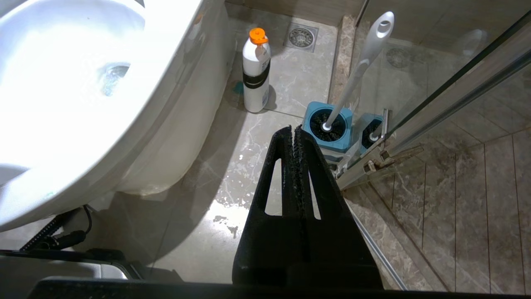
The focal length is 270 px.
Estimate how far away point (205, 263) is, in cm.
59.8
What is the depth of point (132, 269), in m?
0.58
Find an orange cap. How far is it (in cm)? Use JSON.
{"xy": [257, 33], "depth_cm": 49.5}
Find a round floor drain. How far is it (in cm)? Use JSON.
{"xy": [301, 36], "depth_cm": 82.6}
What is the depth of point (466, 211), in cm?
64.5
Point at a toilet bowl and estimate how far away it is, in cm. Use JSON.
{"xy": [115, 67], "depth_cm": 53.3}
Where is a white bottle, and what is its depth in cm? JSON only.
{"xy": [257, 51], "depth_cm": 51.6}
